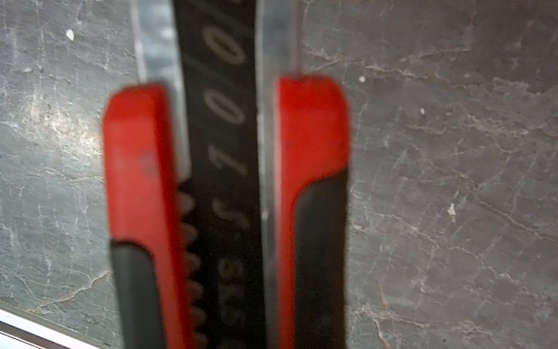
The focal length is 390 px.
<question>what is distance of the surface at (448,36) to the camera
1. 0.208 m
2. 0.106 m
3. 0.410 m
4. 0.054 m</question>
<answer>1</answer>
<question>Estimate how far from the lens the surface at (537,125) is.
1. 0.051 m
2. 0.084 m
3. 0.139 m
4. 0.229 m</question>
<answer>4</answer>
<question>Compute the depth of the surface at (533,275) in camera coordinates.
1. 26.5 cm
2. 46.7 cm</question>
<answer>1</answer>
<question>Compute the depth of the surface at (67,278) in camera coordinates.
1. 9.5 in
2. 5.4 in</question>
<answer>1</answer>
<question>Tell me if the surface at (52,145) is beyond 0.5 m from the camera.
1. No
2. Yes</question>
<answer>1</answer>
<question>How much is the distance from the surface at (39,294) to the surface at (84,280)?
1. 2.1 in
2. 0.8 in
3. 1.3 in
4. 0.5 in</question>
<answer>3</answer>
